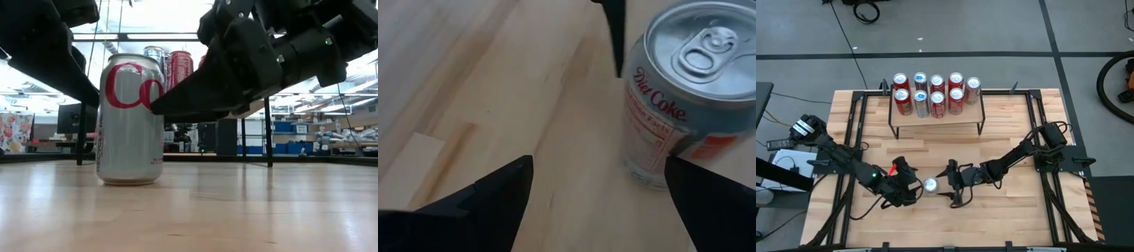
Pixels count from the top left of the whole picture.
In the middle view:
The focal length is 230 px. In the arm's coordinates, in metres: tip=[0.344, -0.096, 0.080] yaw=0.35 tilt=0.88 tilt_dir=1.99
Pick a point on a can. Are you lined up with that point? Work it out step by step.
Can: at (705, 83)
Going straight down, the gripper lands at: (602, 203)
Error right in the image ≈ 0.041 m
Error up in the image ≈ 0.020 m
Image right, in the arm's axes = (cos(yaw), sin(yaw)) = (cos(0.35), sin(0.35)) = (0.939, 0.343)
Image up, in the arm's axes = (-sin(yaw), cos(yaw)) = (-0.343, 0.939)
Move = error right × image right + error up × image up = 0.041 × (0.939, 0.343) + 0.020 × (-0.343, 0.939) = (0.032, 0.033) m
Target = tip + move = (0.344, -0.096) + (0.032, 0.033) = (0.376, -0.063) m
Length of the move = √(0.032² + 0.033²) = 0.046 m
Lined up (within 0.02 m)? 0.046 ≥ 0.02, so no
